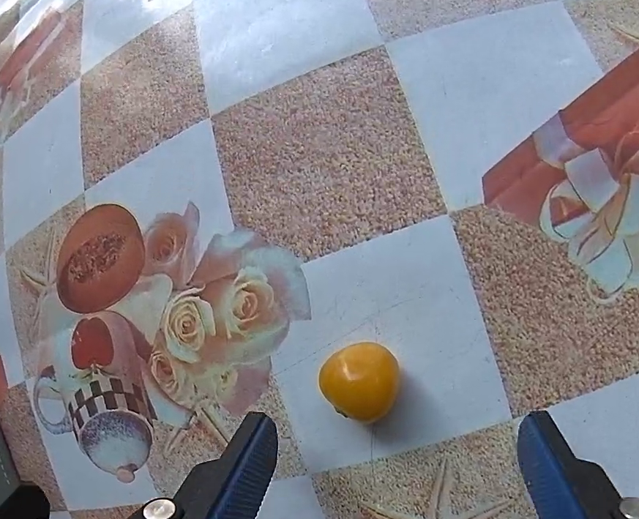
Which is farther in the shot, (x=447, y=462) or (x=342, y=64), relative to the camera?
(x=342, y=64)

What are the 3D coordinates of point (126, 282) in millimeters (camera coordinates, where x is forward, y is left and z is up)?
(161, 74, -7)

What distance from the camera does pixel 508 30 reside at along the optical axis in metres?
0.130

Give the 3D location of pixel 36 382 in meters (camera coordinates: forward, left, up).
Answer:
(0.175, 0.135, -0.052)

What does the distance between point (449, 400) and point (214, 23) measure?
16.7cm

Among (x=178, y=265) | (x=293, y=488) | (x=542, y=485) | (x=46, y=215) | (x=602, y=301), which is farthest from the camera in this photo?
(x=46, y=215)

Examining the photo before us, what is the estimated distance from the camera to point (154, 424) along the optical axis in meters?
0.152

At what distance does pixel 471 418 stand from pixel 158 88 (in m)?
0.168

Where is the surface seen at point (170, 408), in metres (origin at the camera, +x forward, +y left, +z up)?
(0.151, 0.056, -0.052)

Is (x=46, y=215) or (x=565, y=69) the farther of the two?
(x=46, y=215)

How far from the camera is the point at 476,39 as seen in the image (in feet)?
0.435

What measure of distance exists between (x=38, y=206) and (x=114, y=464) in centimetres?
12.1

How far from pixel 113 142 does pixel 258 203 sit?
0.079 m

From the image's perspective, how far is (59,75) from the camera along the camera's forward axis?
0.193 m

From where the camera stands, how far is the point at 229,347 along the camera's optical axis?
14.5 centimetres

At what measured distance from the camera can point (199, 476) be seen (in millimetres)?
86

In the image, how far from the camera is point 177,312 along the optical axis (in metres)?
0.153

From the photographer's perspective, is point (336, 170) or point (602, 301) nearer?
point (602, 301)

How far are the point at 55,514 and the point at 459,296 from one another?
0.212 metres

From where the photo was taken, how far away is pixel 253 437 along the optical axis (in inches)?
3.95

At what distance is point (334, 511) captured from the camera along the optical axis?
12.9 cm

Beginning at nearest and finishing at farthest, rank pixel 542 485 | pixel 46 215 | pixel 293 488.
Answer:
pixel 542 485 < pixel 293 488 < pixel 46 215

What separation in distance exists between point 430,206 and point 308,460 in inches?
3.45
